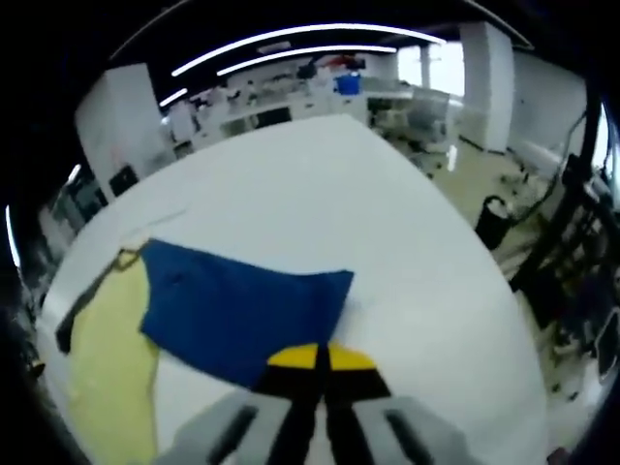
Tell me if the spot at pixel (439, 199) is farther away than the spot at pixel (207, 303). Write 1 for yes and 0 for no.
1
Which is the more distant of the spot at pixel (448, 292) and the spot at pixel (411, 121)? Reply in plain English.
The spot at pixel (411, 121), by depth.
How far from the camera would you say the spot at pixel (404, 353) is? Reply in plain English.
Roughly 13.1 centimeters from the viewpoint.
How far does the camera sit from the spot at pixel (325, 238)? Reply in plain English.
22.8 centimeters or so.
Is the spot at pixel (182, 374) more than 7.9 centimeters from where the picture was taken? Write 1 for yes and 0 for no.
1
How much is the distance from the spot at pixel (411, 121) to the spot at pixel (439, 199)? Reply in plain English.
Estimated: 216.7 centimeters.
